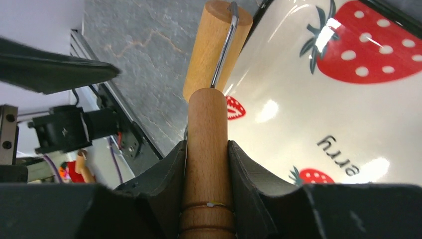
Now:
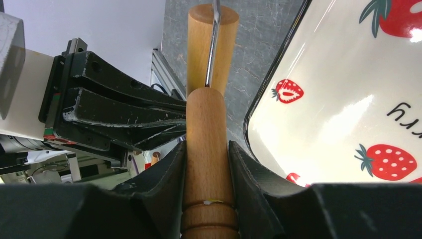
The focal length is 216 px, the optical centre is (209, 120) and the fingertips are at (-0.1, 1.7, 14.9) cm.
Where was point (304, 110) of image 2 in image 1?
[245, 128]
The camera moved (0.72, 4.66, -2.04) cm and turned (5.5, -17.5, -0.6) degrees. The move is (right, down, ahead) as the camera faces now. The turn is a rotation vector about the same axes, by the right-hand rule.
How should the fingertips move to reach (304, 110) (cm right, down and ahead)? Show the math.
Same point in image 1: (245, 128)
Lens distortion: small
Corrected for the turn = (245, 128) rotated by (-5.5, 17.5, 0.6) degrees = (319, 152)
Parallax in y = 152 - 110 = 42 px
Pixels from centre = 152 - 120 = 32 px
Depth = (focal length * move down - pixels from centre * move ahead) / parallax = (216 * 4.66 - 32 * (-2.04)) / 42 = (1006.56 - (-65.28)) / 42 = 1071.84 / 42 = 25.5 cm
Right of the camera = (x - centre x) * depth / focal length = (304 - 209) * 25.5 / 216 = 11.2 cm
Down from the camera = (y - centre y) * depth / focal length = (110 - 120) * 25.5 / 216 = -1.2 cm
Offset = (right, down, depth) - fingertips = (11.2, -1.2, 25.5) - (-0.1, 1.7, 14.9) = (11.3, -2.9, 10.6) cm
Would closing now pinch that exact spot? no
